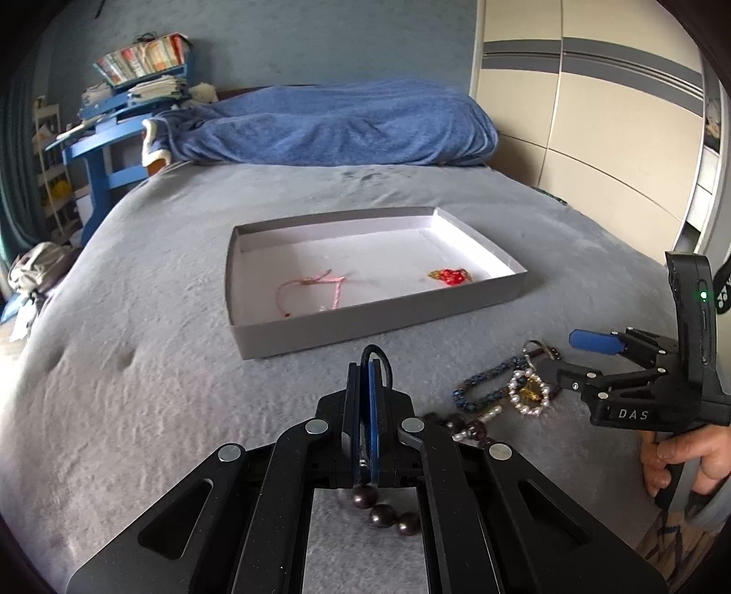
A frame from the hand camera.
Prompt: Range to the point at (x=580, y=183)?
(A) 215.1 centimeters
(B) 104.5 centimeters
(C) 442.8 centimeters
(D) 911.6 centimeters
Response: B

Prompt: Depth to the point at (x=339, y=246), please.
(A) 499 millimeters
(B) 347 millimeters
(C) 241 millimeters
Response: B

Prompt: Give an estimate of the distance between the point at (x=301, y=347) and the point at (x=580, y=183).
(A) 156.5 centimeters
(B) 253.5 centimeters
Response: A

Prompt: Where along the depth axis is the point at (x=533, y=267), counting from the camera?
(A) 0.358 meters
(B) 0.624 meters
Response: A

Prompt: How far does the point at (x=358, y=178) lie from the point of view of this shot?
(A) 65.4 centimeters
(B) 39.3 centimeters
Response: A

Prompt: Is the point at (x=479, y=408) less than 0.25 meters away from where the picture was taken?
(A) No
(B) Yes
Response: B

